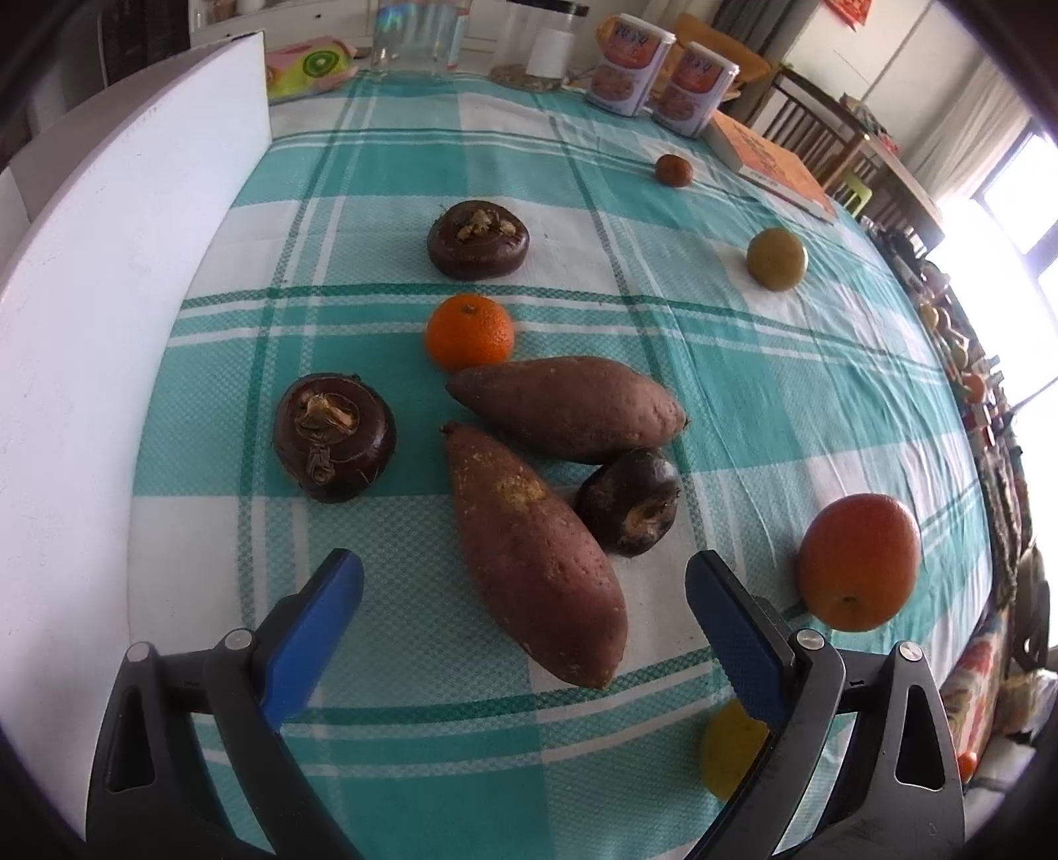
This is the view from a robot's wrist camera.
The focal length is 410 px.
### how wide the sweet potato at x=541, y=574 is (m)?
0.037 m.

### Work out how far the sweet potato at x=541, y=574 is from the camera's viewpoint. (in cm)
10.9 cm.

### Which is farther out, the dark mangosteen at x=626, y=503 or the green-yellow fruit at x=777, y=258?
The green-yellow fruit.

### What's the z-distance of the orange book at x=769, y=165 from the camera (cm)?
35.0 cm.

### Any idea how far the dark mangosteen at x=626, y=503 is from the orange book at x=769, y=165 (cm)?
49.6 cm.

